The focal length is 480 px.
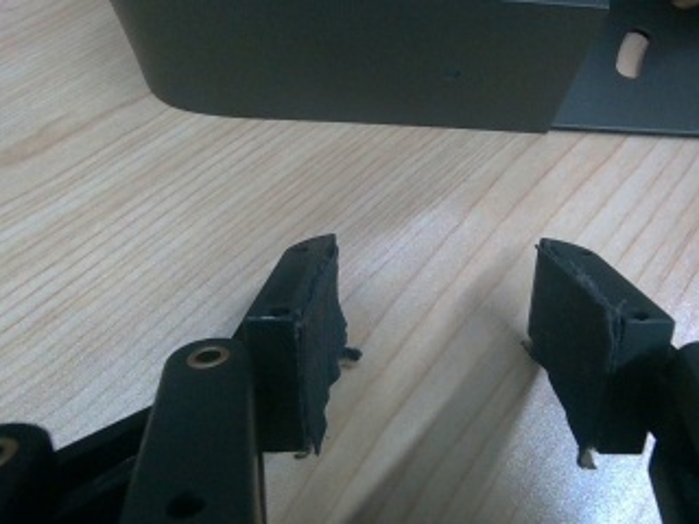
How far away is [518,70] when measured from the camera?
116 mm

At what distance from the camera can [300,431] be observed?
73 millimetres

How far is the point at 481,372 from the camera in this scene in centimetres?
10.4

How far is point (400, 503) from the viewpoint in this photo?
0.093 m

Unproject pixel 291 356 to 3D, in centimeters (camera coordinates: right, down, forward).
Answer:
(-0.8, 1.4, 7.0)

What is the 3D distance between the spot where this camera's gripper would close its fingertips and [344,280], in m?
0.022

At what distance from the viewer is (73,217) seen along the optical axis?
124mm

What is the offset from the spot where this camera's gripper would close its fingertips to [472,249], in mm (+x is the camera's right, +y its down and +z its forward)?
(11, -11, 5)

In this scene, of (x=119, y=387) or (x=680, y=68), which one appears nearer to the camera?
(x=119, y=387)

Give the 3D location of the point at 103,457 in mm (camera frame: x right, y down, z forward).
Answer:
(-32, 26, 66)

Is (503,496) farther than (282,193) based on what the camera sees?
No

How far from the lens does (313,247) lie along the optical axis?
0.092 metres

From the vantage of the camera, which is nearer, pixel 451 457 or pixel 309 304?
pixel 309 304

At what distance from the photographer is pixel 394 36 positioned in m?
0.111

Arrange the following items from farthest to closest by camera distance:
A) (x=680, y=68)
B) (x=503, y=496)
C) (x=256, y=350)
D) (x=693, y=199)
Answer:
1. (x=680, y=68)
2. (x=693, y=199)
3. (x=503, y=496)
4. (x=256, y=350)

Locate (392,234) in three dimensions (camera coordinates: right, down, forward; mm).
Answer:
(11, -7, 120)

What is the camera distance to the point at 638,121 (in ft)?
0.437

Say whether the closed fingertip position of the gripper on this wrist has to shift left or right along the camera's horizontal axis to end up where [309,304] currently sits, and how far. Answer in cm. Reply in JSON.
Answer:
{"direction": "left", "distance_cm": 2.6}

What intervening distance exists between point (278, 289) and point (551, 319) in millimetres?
46

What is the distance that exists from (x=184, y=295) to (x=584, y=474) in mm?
96

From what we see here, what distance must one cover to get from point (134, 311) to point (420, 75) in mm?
89

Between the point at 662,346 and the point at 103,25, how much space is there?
0.175 meters

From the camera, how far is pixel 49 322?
0.111 metres

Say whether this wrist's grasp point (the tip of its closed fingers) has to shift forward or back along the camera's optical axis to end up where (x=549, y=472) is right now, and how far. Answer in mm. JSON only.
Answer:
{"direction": "back", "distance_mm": 18}

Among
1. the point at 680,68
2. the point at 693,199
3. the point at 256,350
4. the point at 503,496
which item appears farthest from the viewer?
the point at 680,68

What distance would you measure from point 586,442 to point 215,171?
0.107 m

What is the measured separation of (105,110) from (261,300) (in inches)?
3.85
